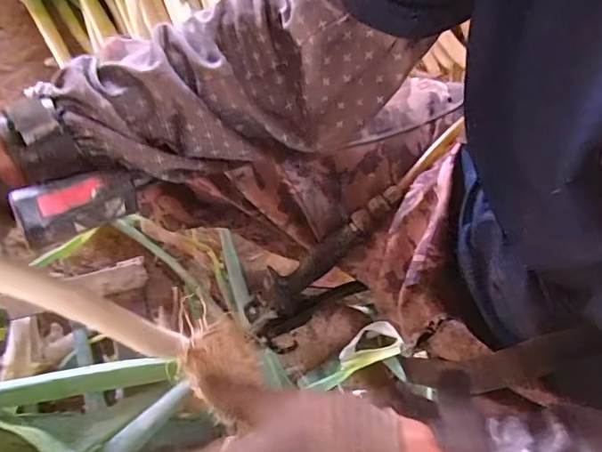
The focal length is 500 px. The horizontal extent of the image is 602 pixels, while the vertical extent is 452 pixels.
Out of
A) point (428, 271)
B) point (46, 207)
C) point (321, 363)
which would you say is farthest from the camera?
point (321, 363)

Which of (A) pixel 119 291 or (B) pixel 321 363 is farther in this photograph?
(B) pixel 321 363

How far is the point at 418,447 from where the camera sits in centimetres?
28.4

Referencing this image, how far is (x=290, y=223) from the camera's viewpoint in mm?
487

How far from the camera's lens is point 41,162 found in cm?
30.8

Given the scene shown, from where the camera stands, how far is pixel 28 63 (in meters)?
0.901

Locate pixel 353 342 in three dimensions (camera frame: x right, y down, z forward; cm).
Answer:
(8.0, 17.9, 77.5)

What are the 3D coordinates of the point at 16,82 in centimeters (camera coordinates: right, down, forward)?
(-51.1, -25.8, 90.2)

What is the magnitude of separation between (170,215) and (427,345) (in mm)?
270

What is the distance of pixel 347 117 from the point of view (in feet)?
1.125

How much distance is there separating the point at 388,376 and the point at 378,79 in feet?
1.860

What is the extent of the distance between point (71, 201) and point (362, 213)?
0.878 feet

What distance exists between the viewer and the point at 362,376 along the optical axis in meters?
0.791

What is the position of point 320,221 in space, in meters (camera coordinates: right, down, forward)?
(0.019, -0.004, 0.491)

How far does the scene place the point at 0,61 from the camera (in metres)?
0.905

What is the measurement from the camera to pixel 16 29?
0.918 meters

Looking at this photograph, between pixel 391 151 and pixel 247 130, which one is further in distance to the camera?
pixel 391 151

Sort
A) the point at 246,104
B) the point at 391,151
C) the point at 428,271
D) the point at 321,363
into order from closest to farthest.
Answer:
the point at 246,104 < the point at 428,271 < the point at 391,151 < the point at 321,363

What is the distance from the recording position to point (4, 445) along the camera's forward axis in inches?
19.09

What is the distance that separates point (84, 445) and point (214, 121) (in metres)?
0.349

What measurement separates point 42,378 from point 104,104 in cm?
30.8

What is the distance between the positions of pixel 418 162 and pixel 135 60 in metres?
0.272

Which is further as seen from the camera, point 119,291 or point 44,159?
point 119,291
